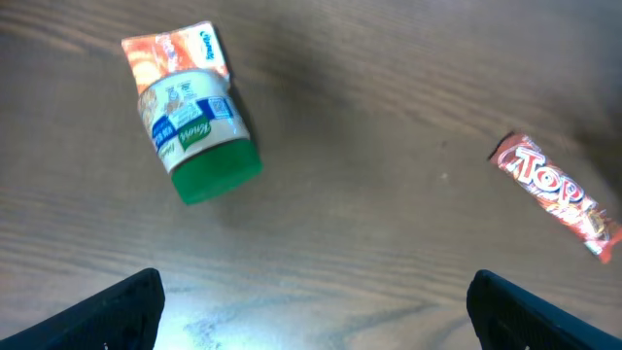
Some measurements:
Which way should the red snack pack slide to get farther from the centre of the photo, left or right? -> Right.
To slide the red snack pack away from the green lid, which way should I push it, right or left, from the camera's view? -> Right.
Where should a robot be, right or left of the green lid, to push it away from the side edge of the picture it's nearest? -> Left.
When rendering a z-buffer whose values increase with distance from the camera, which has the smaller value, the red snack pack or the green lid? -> The green lid.
